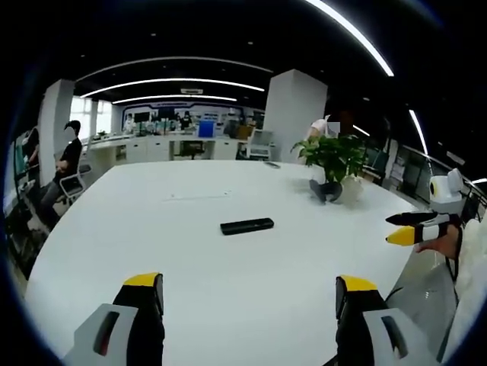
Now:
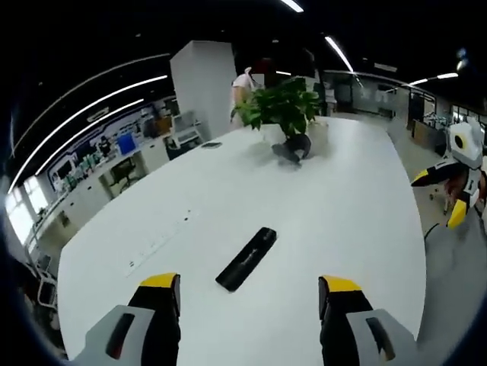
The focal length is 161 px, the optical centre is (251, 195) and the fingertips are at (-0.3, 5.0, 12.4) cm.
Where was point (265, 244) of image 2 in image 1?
[264, 226]
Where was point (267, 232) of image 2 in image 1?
[269, 221]
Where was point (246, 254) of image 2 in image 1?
[247, 223]
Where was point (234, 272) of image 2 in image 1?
[234, 228]
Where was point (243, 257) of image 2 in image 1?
[245, 224]
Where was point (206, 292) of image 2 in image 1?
[207, 229]
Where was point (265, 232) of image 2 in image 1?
[268, 221]
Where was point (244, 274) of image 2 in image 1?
[240, 231]
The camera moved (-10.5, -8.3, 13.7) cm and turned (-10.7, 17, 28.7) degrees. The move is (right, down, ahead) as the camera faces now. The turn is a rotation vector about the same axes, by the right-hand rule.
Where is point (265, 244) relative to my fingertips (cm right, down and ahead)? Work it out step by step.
Same point in image 1: (264, 226)
Lens distortion: small
Without the rotation = (264, 226) rotated by (10.7, -17, -28.7) degrees = (224, 199)
Disparity in y = 199 − 244 = -45 px
Pixels from centre = 199 − 195 = 4 px
Depth = (focal length × move down − pixels from centre × move ahead) / disparity = (161 × (-8.3) − 4 × 13.7) / (-45) = (-1336.3 − 54.8) / (-45) = -1391.1 / (-45) = 30.9 cm
Right of the camera ≈ 2.9 cm
Down from the camera ≈ 9.7 cm
From the fingertips = (right, down, depth) − fingertips = (2.9, 9.7, 30.9) − (-0.3, 5.0, 12.4) = (3.2, 4.7, 18.5) cm
Between the fingers? no
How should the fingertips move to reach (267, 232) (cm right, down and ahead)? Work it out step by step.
Same point in image 1: (269, 221)
Lens distortion: small
Without the rotation = (269, 221) rotated by (10.7, -17, -28.7) degrees = (226, 192)
Disparity in x = 226 − 267 = -41 px
Pixels from centre = 226 − 251 = -25 px
Depth = (focal length × move right − pixels from centre × move ahead) / disparity = (161 × (-10.5) − (-25) × 13.7) / (-41) = (-1690.5 − (-342.5)) / (-41) = -1348 / (-41) = 32.9 cm
Right of the camera = (x − centre x) × depth / focal length = (267 − 251) × 32.9 / 161 = 3.3 cm
Down from the camera = (y − centre y) × depth / focal length = (232 − 195) × 32.9 / 161 = 7.6 cm
From the fingertips = (right, down, depth) − fingertips = (3.3, 7.6, 32.9) − (-0.3, 5.0, 12.4) = (3.6, 2.6, 20.5) cm
Between the fingers? no
